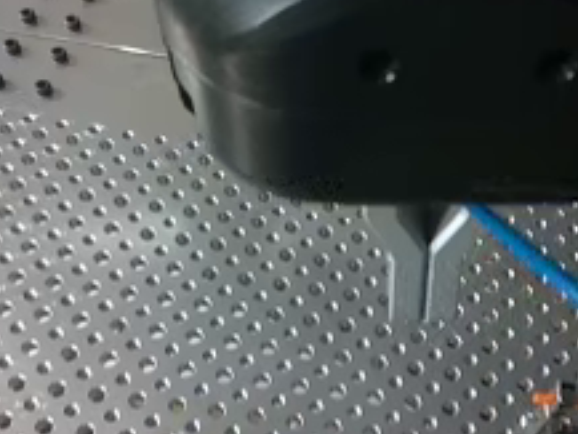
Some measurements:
(1) How far is the spot at pixel (19, 59) from me, looking through this camera? [centimetres] Round it.
Solution: 55cm.
(2) Find the depth of the spot at pixel (97, 259). [centimetres] Round it.
Solution: 46cm.
(3) Measure the straight-line distance from the spot at pixel (43, 57) to the spot at pixel (97, 259). [centimetres] Round it.
Solution: 16cm.
(4) Is the spot at pixel (102, 286) nearer to the point the photo was taken from than the spot at pixel (43, 57)?
Solution: Yes.
